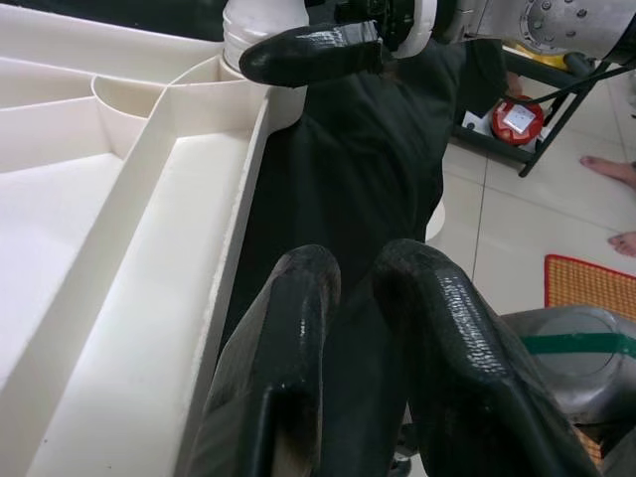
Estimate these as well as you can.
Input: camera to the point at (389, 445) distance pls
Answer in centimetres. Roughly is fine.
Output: That's 17 cm.
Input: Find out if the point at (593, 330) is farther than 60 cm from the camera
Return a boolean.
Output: False
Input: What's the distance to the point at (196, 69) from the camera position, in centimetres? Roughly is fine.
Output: Roughly 24 cm from the viewpoint.
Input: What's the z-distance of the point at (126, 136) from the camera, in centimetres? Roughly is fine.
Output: I'd say 22 cm.
